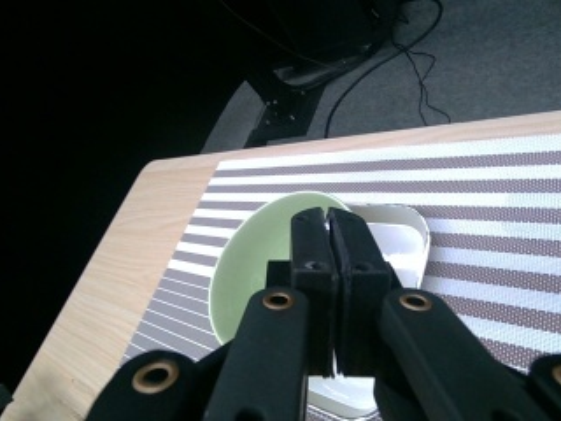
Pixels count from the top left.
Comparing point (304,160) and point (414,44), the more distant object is point (414,44).
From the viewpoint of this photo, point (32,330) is 40.7 inches away.
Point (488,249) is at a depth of 9.7 inches.
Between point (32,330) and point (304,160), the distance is 40.0 inches.
